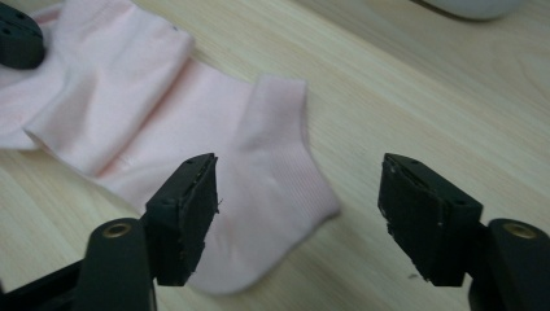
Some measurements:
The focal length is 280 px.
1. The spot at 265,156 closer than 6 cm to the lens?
Nope
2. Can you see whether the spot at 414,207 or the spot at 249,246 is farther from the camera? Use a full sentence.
Looking at the spot at 414,207 and the spot at 249,246, the one further back is the spot at 249,246.
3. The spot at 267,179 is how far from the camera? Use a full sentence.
The distance from the camera to the spot at 267,179 is 13.1 cm.
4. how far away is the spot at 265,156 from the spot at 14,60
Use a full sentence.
The distance separating the spot at 14,60 and the spot at 265,156 is roughly 13.3 cm.
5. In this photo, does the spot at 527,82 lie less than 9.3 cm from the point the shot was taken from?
Nope
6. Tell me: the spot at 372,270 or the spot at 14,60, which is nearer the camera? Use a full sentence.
Of the spot at 372,270 and the spot at 14,60, the one in front from the camera's view is the spot at 372,270.
